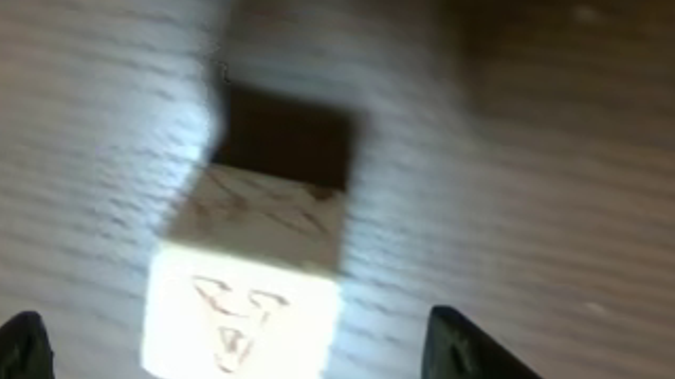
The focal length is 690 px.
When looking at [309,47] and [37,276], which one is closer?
[309,47]

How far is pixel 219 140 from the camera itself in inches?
5.20

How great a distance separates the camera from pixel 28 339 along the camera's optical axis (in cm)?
8.2

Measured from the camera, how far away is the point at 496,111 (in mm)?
127

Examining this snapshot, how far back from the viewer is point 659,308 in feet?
0.467

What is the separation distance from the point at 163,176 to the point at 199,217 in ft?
0.071

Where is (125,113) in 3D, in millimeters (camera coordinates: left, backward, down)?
(42, -131, -15)

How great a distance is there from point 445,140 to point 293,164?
0.093 feet

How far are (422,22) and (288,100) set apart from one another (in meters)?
0.028

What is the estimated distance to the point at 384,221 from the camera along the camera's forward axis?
138 mm

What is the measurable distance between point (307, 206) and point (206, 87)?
1.15 inches

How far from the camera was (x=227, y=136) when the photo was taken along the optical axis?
0.431 ft

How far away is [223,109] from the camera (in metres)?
0.129

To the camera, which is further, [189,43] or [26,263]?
[26,263]

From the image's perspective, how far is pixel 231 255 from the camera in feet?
0.366

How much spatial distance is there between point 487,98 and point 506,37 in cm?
1.1

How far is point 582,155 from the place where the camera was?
13.0 cm

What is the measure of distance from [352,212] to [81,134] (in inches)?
2.22

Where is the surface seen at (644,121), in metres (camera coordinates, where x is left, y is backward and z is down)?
(-0.052, -0.126, -0.012)

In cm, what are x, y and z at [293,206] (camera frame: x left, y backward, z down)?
(0.8, -12.6, 0.3)
